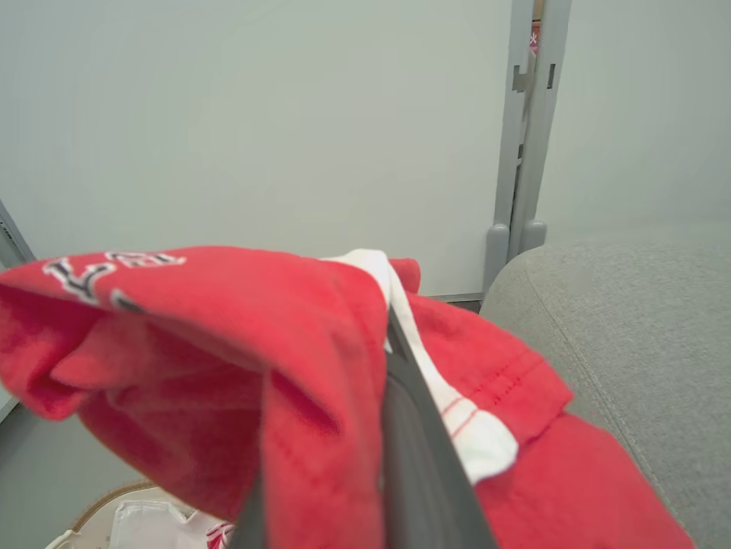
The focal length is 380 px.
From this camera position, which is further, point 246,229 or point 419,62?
point 246,229

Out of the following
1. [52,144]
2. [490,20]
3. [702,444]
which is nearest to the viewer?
[702,444]

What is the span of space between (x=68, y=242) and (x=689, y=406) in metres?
0.97

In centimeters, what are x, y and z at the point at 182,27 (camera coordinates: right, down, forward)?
(-27.2, -36.8, 53.3)

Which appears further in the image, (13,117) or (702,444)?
(13,117)

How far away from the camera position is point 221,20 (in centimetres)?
53.2

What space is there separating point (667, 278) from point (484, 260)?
1.374ft

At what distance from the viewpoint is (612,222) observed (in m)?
0.71

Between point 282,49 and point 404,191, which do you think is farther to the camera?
point 404,191

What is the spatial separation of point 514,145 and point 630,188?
0.23 meters

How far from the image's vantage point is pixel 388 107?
23.81 inches

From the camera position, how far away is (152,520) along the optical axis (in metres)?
0.44

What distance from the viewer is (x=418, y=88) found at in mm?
592

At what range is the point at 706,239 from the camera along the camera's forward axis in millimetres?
386

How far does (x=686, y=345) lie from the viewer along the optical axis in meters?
0.28

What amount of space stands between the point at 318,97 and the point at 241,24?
0.488ft

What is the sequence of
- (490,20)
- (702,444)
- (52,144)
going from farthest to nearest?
1. (52,144)
2. (490,20)
3. (702,444)

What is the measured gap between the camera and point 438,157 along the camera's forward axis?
0.65 meters

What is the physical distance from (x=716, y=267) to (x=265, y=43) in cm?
61.5

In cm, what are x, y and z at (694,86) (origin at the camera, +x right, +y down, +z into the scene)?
(51.5, -29.4, 58.5)

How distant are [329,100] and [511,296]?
41.4 centimetres

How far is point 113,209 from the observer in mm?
694

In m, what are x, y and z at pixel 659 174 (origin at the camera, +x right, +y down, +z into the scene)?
(0.516, -0.174, 0.665)
